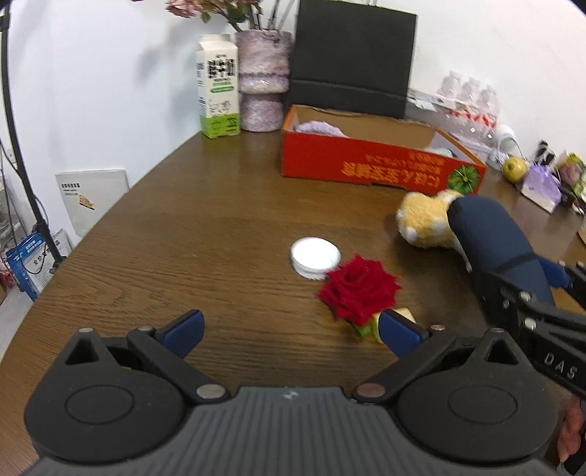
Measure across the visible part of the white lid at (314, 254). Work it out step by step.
Actual size ~ 4.1 cm
Edge pixels: (297, 272), (328, 241)
Apparent size = sqrt((328 - 297)**2 + (272 - 241)**2) = 44 px
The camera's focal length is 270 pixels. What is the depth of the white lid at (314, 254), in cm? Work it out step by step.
Distance = focal length * actual size / apparent size = 270 * 4.1 / 44 = 25.2 cm
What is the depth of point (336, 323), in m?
0.198
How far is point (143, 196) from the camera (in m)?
0.336
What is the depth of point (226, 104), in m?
0.506
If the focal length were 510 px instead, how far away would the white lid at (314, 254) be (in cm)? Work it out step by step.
Distance = focal length * actual size / apparent size = 510 * 4.1 / 44 = 47.5 cm
